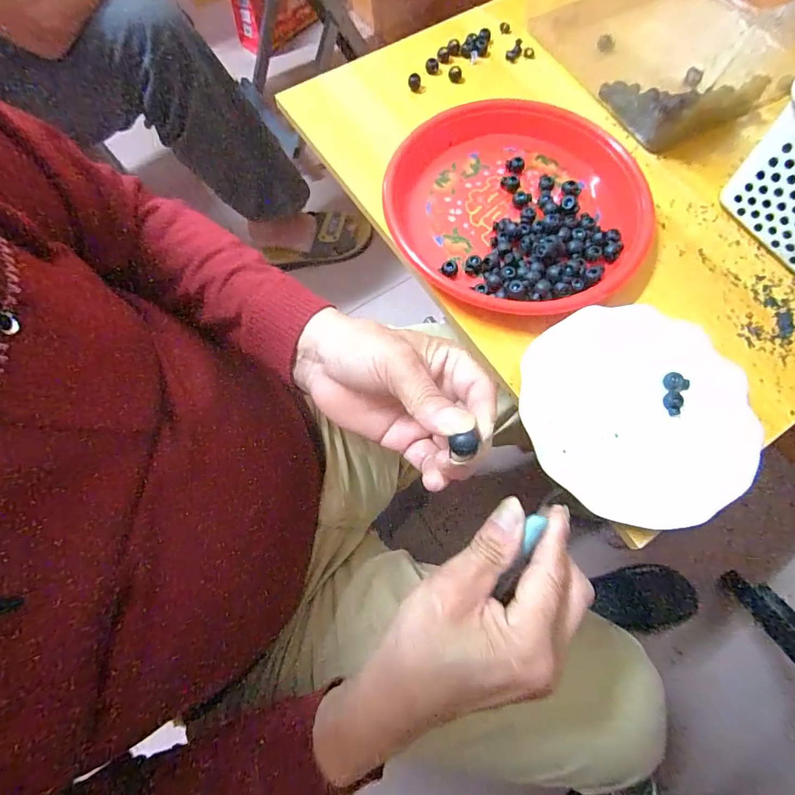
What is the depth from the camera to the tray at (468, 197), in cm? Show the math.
Edge pixels: (382, 207), (655, 207)
Actual size across the line of sight ≈ 26.8 cm
Size in pixels = 655 - 382 = 273 px
Focal length ≈ 420 px
Depth = focal length × actual size / size in pixels = 420 × 26.8 / 273 = 41.2 cm
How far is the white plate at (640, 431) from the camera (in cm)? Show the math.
Edge pixels: (521, 421), (759, 421)
Actual size across the line of sight ≈ 19.9 cm
Size in pixels = 759 - 521 = 238 px
Depth = focal length × actual size / size in pixels = 420 × 19.9 / 238 = 35.1 cm
